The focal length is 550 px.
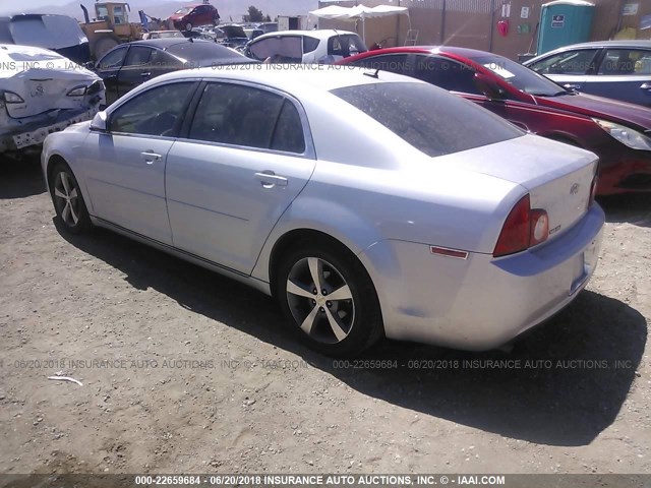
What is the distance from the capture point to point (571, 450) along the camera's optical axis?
2.40 meters

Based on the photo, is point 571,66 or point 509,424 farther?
point 571,66

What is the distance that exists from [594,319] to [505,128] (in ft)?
4.29

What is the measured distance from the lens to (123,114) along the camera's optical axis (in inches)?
162

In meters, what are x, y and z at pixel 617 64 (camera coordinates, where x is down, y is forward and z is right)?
(-2.45, 7.49, 3.99)

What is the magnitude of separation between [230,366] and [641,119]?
14.8 feet

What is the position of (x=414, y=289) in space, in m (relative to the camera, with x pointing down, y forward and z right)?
(0.21, 2.60, 0.42)

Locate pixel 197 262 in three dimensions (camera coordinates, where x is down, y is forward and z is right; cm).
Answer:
(13, 365, -85)

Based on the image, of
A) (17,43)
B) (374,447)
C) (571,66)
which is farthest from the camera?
(17,43)

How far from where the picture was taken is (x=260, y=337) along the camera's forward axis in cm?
334

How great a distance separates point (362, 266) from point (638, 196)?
13.9ft

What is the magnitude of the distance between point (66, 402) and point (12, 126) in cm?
451

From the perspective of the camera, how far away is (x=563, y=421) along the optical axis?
259 centimetres

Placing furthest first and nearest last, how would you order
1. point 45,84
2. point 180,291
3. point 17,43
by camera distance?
point 17,43 > point 45,84 > point 180,291

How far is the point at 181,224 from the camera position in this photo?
11.8ft

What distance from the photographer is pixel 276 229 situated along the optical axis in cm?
302

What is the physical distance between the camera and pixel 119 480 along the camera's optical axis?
2.34 metres

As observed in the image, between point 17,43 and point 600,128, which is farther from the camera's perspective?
point 17,43

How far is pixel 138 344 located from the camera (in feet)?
10.7

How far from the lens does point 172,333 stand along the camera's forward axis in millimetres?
3359

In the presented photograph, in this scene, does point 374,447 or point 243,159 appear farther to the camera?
point 243,159

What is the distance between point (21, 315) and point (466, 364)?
9.37ft

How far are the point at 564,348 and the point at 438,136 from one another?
1.40 m
